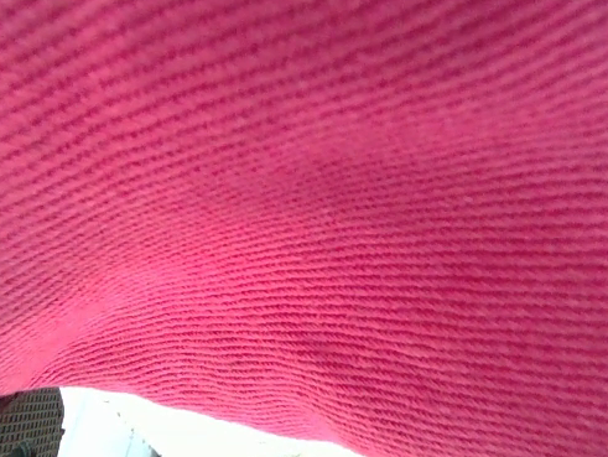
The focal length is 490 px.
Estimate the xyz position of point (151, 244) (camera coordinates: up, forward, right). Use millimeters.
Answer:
(-2, 73, -23)

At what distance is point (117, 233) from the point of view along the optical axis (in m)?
0.07

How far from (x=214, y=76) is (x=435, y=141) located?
30 millimetres

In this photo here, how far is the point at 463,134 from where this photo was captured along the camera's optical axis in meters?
0.07

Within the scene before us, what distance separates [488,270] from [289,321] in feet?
0.10

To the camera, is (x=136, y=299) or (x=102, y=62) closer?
(x=102, y=62)

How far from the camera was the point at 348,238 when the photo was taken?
0.07 meters

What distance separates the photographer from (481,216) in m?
0.07

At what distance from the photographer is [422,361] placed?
0.254 ft

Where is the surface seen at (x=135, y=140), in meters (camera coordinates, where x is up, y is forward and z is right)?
(0.011, 0.060, -0.021)

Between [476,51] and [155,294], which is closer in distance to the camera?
[476,51]

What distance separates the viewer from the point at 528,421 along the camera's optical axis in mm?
73

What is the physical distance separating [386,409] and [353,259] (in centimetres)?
2.6

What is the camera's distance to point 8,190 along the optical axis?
61 millimetres

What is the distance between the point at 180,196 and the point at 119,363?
0.04 metres

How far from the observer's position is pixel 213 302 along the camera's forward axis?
0.08m

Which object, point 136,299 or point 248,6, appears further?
point 136,299

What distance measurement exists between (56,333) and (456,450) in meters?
0.07

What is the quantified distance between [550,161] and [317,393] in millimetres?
51

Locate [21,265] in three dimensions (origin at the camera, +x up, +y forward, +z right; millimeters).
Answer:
(-5, 67, -40)

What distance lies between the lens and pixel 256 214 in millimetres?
73
